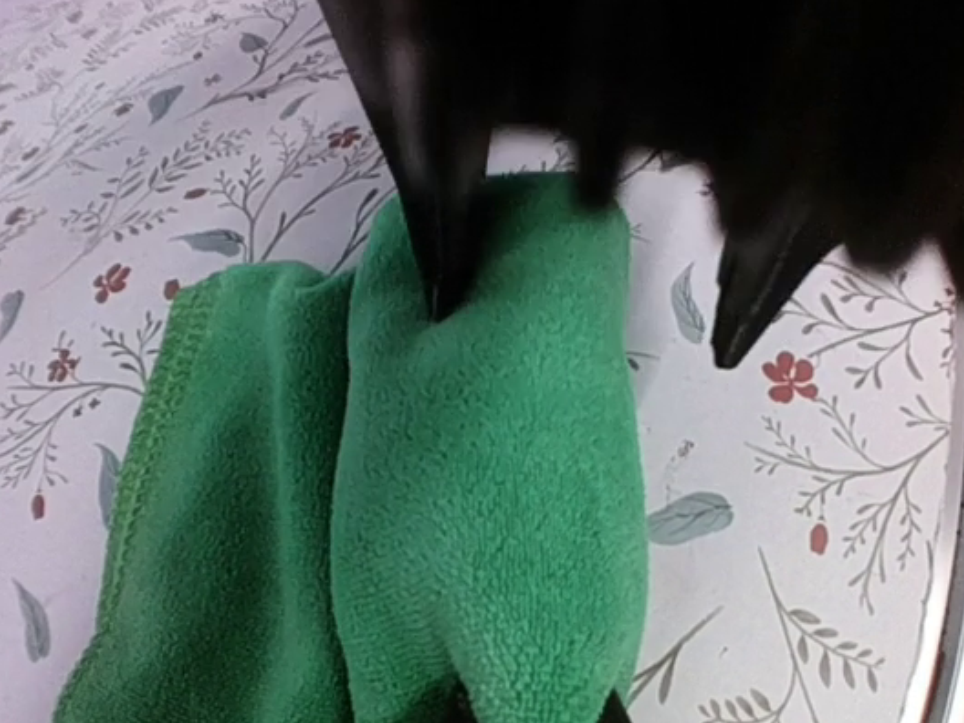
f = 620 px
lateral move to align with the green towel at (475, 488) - left: 0.9 centimeters
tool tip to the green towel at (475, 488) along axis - 1.4 centimeters
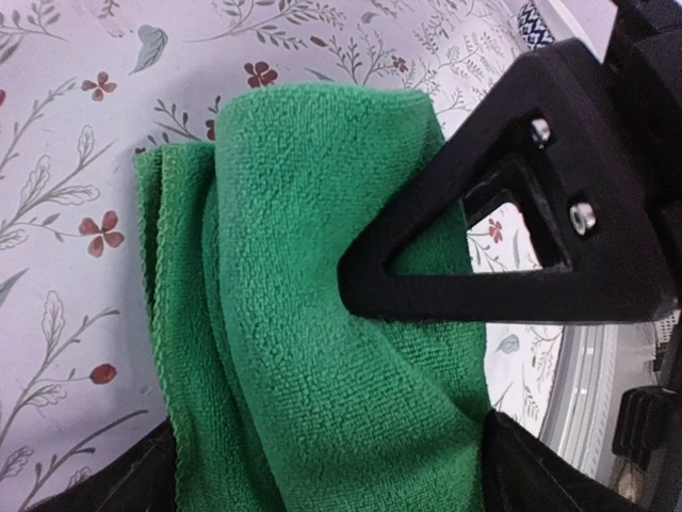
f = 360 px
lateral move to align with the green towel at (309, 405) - left: 0.6 centimeters
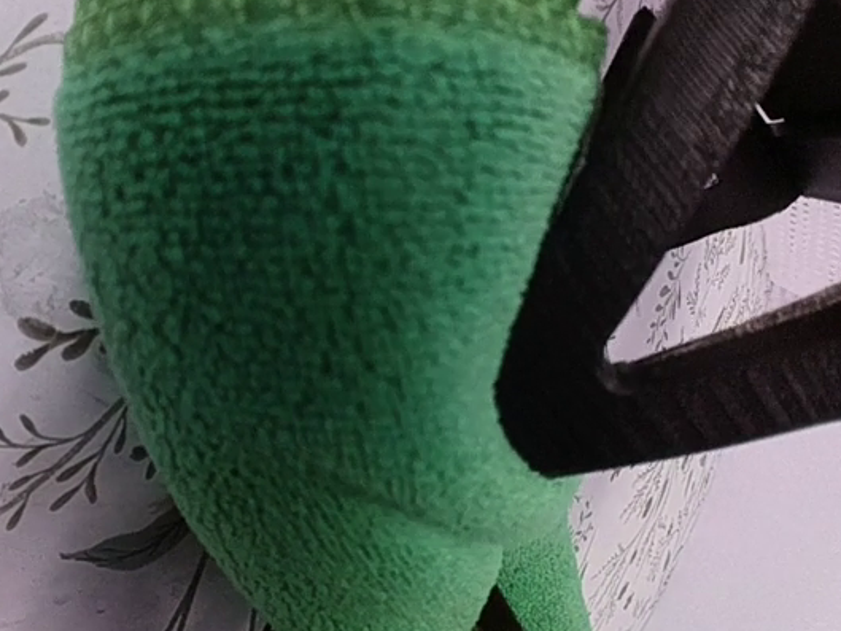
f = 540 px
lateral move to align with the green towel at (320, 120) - left: 0.6 centimeters
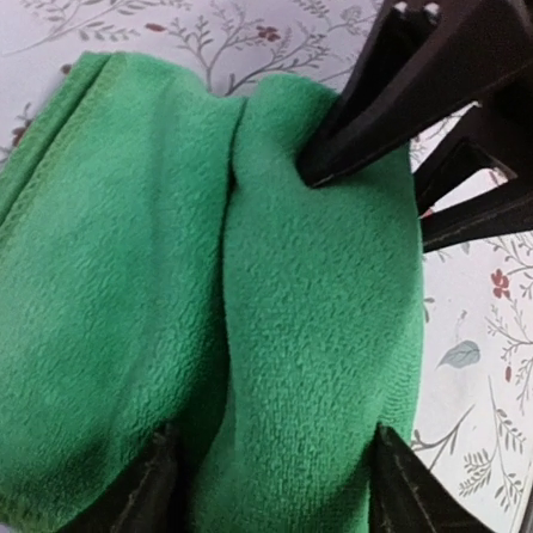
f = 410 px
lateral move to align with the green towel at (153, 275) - left: 3.4 centimeters
